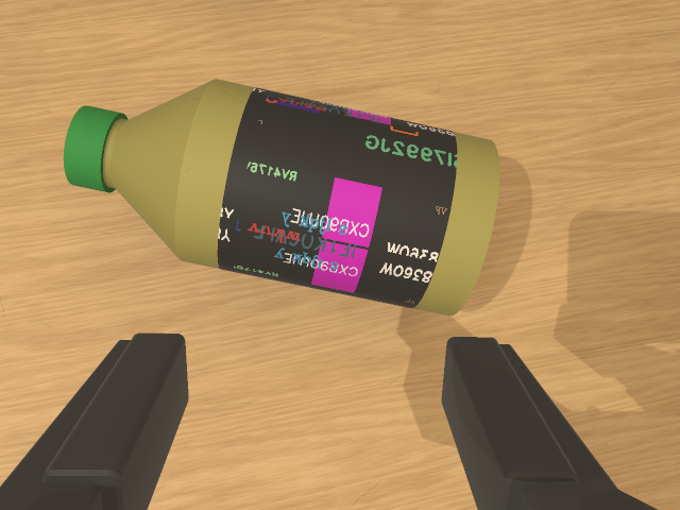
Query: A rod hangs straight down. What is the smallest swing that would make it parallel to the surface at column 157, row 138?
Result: 54°
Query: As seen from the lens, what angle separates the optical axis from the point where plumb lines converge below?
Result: 14°
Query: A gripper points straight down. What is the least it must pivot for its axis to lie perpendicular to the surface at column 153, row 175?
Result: 45°
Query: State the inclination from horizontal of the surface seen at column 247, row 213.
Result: 36°
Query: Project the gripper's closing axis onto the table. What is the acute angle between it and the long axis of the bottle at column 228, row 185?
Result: 10°
